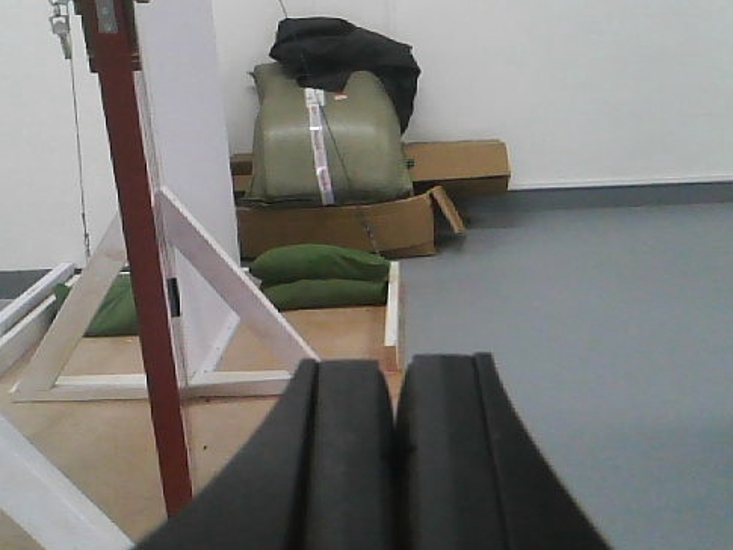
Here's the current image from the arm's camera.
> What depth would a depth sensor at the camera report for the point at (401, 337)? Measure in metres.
2.20
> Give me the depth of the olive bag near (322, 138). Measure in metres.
2.78
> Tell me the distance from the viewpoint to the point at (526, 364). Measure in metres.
2.09
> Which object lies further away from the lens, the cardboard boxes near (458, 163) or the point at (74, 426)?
cardboard boxes near (458, 163)
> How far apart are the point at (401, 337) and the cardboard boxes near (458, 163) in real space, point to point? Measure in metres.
1.11
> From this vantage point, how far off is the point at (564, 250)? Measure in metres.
2.90
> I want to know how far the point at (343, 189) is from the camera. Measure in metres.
2.78
